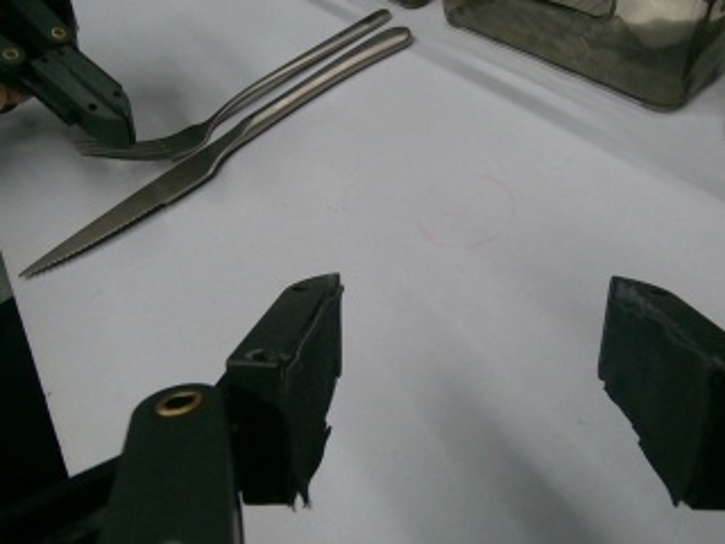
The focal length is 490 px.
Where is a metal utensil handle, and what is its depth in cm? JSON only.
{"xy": [232, 107], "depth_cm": 27.4}
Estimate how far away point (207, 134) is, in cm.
26.5
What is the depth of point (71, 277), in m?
0.222
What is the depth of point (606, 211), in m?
0.185
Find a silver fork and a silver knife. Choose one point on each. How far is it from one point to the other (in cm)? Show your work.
Silver fork: at (175, 146), depth ~ 26.3 cm
Silver knife: at (195, 168), depth ~ 24.6 cm
Difference in the image plane ~ 2.5 cm
Depth difference = 26.3 - 24.6 = 1.7 cm
Straight-line distance = sqrt(difference in the image plane**2 + depth difference**2) = sqrt(2.5**2 + 1.7**2) = 3.0 cm
